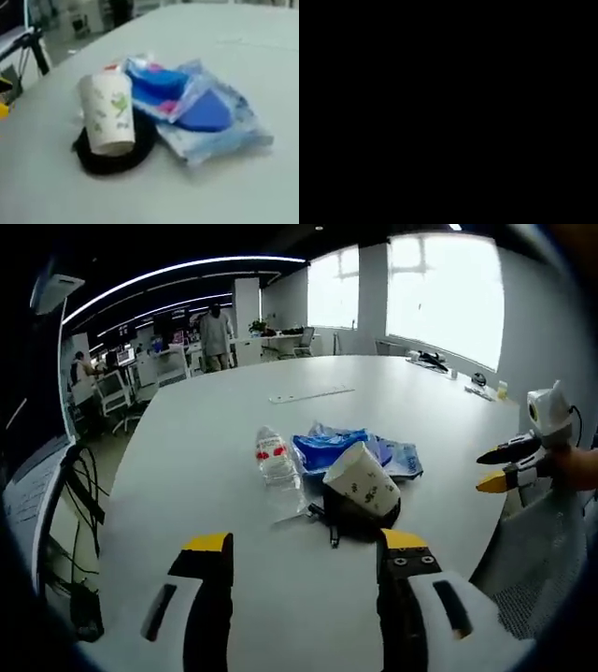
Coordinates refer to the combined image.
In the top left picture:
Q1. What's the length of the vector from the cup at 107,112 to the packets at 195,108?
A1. 11.9 centimeters

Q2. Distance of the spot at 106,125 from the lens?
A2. 23.1 centimeters

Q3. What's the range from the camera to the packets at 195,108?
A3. 28.9 centimeters

